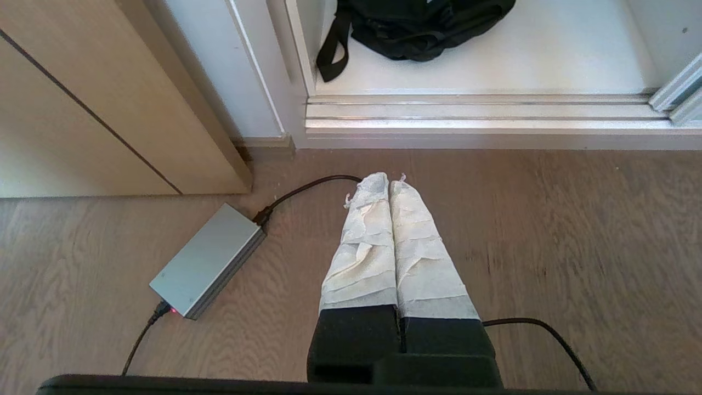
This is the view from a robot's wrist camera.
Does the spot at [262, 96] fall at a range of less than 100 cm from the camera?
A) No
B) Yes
B
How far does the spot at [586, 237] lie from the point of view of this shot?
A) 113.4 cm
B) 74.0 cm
B
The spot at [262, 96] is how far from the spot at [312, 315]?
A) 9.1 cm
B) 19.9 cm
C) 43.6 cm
C
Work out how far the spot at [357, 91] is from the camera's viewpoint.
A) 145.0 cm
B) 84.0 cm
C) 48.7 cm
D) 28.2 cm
B
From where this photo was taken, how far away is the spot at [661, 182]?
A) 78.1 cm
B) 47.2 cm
A
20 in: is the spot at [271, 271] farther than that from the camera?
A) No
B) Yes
B
